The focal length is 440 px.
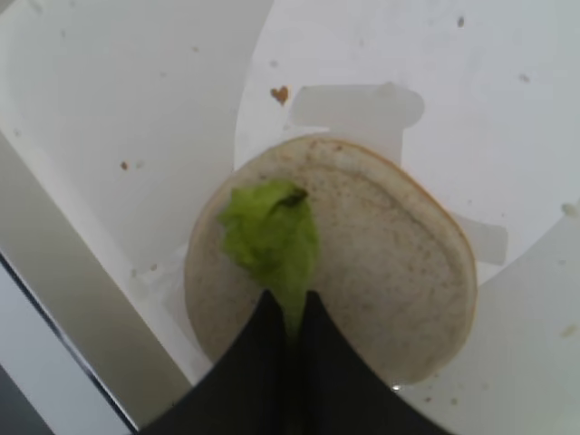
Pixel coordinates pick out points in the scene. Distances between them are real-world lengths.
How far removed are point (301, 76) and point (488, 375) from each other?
0.116 metres

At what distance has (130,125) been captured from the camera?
149 millimetres

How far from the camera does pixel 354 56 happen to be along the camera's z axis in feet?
0.441

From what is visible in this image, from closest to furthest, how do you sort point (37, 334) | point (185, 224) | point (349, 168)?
point (349, 168)
point (185, 224)
point (37, 334)

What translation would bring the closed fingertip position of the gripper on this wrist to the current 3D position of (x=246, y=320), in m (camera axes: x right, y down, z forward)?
(-0.014, 0.004, 0.022)

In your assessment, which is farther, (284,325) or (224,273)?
(224,273)

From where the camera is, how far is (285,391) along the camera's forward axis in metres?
0.107

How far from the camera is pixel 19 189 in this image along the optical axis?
15.2 centimetres

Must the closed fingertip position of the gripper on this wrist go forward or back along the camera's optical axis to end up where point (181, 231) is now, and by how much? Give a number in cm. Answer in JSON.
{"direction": "forward", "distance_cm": 3.5}

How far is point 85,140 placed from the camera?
0.500ft

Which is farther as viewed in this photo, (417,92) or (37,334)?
(37,334)

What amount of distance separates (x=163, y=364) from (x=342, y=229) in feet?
0.283

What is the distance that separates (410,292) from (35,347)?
14.6 cm

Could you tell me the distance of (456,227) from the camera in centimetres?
13.0

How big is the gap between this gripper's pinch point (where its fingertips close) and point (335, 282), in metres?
0.022

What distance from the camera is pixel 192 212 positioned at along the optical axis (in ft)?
0.499

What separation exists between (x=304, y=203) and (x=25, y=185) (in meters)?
0.100

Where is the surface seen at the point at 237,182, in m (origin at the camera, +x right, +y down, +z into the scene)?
(-0.017, -0.006, 0.135)

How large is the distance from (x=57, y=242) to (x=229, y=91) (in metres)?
0.079

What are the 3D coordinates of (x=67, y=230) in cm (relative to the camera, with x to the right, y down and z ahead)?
(-8.0, 0.9, 15.8)

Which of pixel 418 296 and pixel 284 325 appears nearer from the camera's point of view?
pixel 284 325

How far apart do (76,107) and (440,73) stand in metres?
0.118

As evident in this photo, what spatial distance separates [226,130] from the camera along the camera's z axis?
0.144 m

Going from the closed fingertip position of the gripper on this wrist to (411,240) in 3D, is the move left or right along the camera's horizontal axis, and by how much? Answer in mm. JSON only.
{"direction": "right", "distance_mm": 35}

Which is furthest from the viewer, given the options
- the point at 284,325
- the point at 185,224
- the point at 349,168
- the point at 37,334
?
the point at 37,334

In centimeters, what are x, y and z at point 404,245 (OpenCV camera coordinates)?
(3.3, 1.2, 12.9)

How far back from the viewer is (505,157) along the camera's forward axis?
134mm
